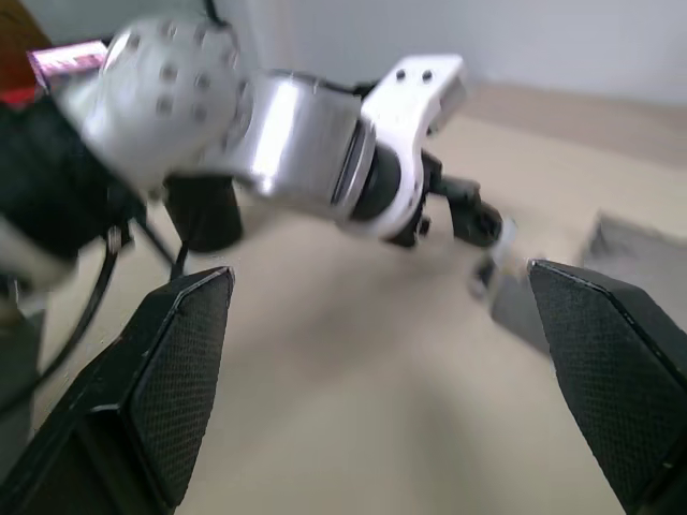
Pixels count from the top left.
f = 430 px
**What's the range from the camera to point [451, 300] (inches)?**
Approx. 11.4 in

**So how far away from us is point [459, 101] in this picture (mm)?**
Approx. 238 mm

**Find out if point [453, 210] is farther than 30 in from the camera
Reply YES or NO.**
NO

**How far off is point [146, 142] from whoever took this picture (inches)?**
Approx. 6.2 in

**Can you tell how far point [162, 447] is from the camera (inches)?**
Approx. 2.5 in

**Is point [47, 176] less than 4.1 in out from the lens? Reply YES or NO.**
NO

